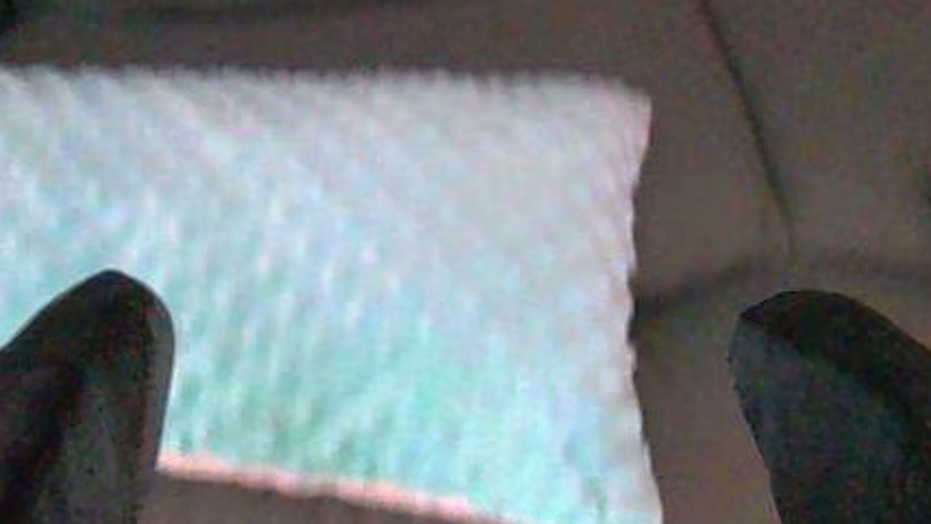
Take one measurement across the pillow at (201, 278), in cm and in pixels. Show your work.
Actual size ≈ 19.1 cm
Edge pixels: (171, 470), (235, 73)
Size in pixels = sqrt((235 - 171)^2 + (470 - 73)^2) = 402 px
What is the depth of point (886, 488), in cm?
7.4
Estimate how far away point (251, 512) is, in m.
0.380
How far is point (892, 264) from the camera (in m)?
0.449
